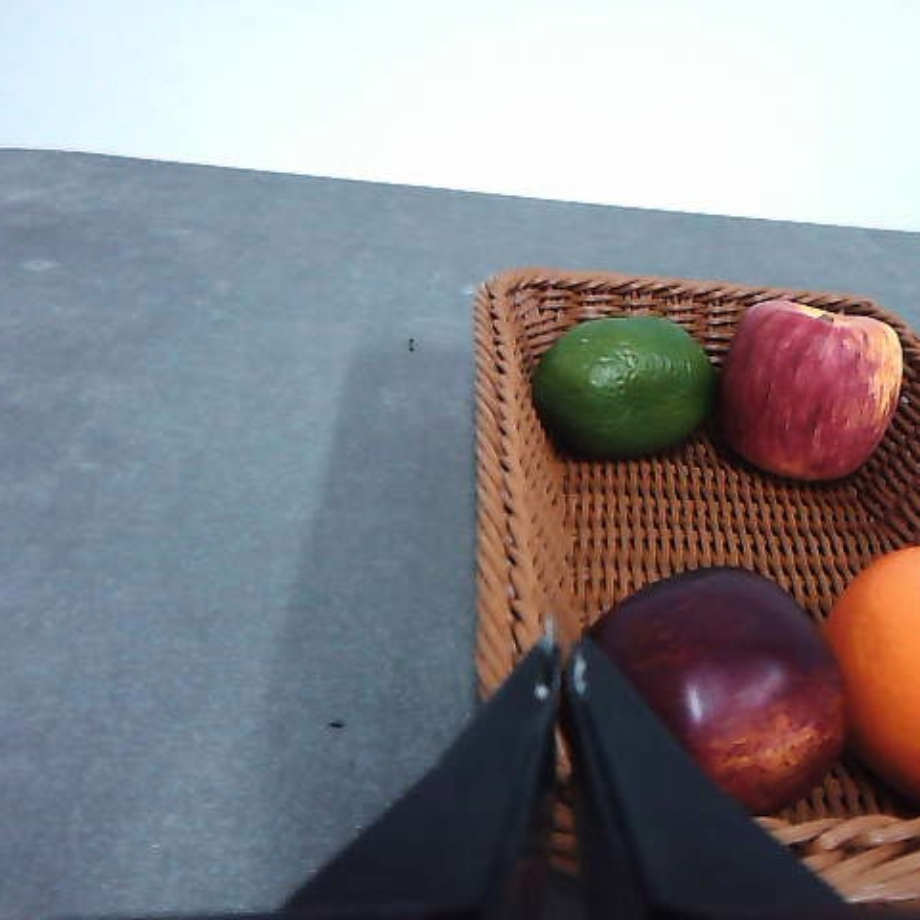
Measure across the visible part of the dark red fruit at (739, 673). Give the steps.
Actual size ≈ 5.7 cm
Edge pixels: (662, 581), (823, 772)
Size in the image = √((823 − 662)² + (772 − 581)²) = 250 px
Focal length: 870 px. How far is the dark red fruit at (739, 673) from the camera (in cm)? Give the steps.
Depth = focal length × actual size ÷ size in the image = 870 × 5.7 ÷ 250 = 19.8 cm
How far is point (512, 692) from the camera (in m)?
0.108
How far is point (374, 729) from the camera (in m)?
0.255
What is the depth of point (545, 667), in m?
0.115
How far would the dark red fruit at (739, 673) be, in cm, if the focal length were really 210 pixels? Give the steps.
Depth = focal length × actual size ÷ size in the image = 210 × 5.7 ÷ 250 = 4.8 cm
